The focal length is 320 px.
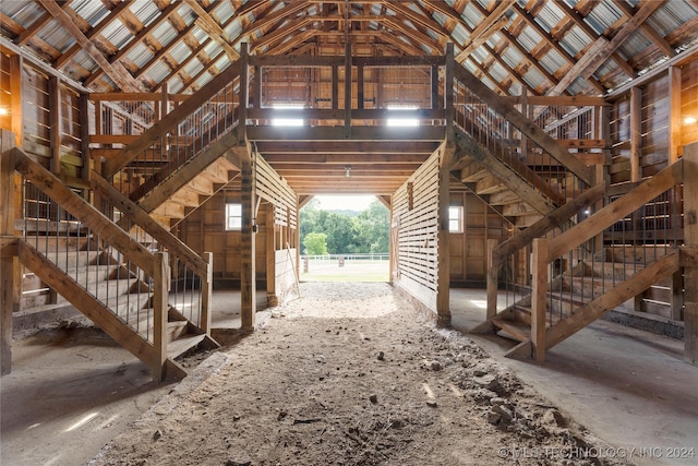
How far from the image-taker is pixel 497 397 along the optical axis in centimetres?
276

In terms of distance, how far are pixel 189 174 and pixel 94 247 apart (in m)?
2.02

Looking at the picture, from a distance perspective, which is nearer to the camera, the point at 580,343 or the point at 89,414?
the point at 89,414

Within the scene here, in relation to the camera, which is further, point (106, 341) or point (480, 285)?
point (480, 285)

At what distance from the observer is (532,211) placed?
530 cm

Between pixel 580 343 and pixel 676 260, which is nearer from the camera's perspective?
pixel 676 260

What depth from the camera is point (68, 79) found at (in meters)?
6.37

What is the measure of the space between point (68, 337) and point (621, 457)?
594 centimetres

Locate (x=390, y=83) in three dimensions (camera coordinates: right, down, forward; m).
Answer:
(1.53, -5.45, 11.49)

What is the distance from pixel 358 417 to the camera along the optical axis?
8.43ft

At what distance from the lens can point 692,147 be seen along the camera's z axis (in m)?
3.33

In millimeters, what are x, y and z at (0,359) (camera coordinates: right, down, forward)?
(-3349, 1216, 3029)

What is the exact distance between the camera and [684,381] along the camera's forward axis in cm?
291

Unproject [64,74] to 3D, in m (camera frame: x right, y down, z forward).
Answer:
(-5.81, -3.23, 6.44)

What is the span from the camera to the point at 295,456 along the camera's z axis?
2.09 meters

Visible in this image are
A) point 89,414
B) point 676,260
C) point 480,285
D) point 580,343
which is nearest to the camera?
point 89,414

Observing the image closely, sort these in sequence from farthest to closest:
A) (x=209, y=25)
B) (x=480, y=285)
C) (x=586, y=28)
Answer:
1. (x=480, y=285)
2. (x=209, y=25)
3. (x=586, y=28)

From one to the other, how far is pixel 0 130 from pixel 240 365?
11.0 ft

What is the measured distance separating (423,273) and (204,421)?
521 centimetres

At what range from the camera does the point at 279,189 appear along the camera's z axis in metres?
8.09

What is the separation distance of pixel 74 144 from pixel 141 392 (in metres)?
6.61

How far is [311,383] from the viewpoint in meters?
3.26

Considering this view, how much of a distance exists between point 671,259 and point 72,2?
1002 cm
